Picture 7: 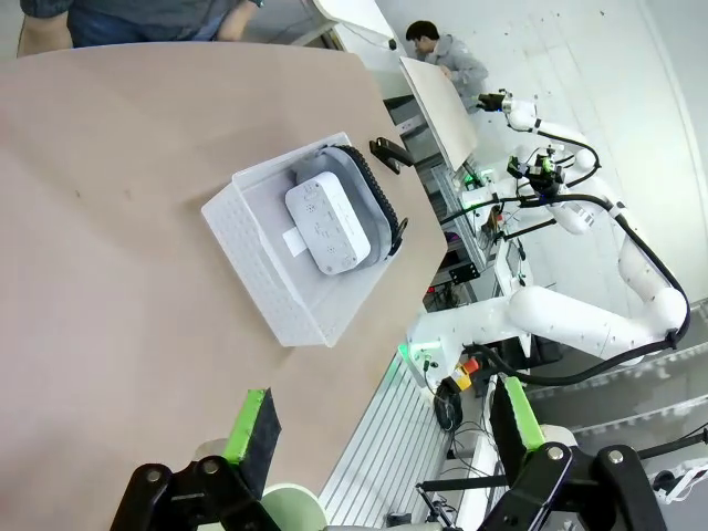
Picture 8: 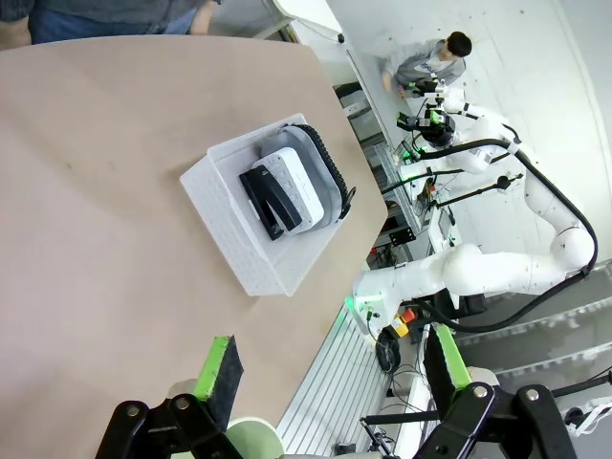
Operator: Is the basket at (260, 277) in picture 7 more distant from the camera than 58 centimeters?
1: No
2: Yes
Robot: 1
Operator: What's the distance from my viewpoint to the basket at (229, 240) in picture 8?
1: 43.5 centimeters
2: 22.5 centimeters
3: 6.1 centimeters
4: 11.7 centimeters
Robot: 1
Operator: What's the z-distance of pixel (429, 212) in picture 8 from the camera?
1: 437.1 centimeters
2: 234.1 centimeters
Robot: 2
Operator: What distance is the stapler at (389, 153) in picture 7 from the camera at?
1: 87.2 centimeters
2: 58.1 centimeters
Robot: 1
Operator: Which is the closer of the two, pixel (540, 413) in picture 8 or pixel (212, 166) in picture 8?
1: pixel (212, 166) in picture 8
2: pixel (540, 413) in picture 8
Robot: 2
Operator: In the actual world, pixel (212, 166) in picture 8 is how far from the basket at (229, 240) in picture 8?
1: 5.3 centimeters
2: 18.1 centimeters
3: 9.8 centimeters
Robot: 3
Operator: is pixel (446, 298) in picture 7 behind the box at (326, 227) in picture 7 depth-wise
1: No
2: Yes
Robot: 2
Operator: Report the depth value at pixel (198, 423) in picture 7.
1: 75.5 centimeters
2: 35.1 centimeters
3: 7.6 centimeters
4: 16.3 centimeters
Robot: 2
